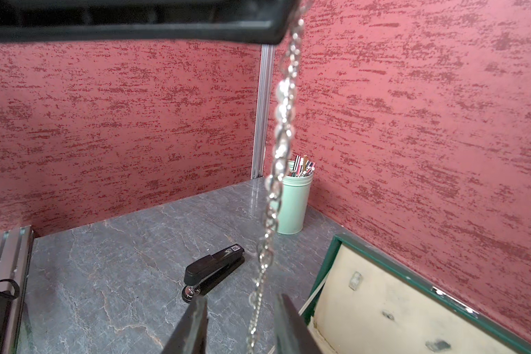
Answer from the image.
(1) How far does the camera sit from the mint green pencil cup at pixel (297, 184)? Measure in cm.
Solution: 55.4 centimetres
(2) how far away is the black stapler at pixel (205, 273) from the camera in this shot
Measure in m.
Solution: 0.429 metres
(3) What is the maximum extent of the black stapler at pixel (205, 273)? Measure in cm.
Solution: 14.4 centimetres
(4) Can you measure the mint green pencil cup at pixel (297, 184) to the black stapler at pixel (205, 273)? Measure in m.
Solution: 0.282 metres
